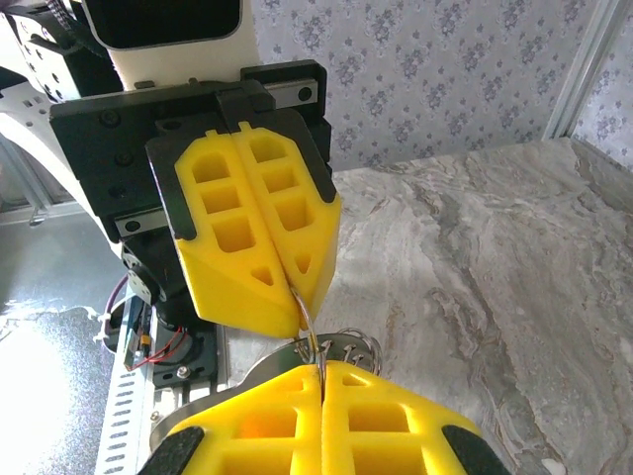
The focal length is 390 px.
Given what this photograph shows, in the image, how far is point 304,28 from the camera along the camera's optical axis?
589 mm

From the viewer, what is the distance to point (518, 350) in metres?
0.440

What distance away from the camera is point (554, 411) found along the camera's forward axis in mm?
390

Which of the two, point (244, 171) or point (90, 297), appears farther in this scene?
point (90, 297)

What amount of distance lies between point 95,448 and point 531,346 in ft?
1.580

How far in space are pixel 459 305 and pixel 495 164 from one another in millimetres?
350

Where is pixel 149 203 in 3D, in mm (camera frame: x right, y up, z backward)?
(-67, 14, -154)

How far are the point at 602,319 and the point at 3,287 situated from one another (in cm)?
78.9

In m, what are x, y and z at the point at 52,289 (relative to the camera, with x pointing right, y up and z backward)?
(-0.366, -0.071, -0.528)

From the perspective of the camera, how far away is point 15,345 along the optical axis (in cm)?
46.6

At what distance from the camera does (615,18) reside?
2.191 ft

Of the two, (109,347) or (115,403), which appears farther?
(109,347)

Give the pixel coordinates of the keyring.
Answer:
(309, 328)

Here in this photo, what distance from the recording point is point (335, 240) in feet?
0.389

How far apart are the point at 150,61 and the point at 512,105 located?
2.661 ft

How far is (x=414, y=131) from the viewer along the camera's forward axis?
76.1 centimetres

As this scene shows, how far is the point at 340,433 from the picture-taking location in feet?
0.205

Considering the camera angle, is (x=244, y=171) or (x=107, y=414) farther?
(x=107, y=414)
